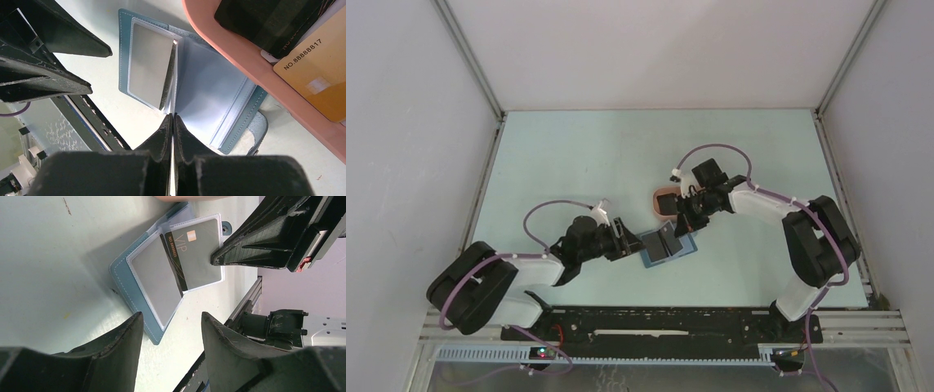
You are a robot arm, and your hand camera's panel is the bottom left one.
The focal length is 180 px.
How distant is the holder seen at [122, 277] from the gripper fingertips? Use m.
Approx. 0.052m.
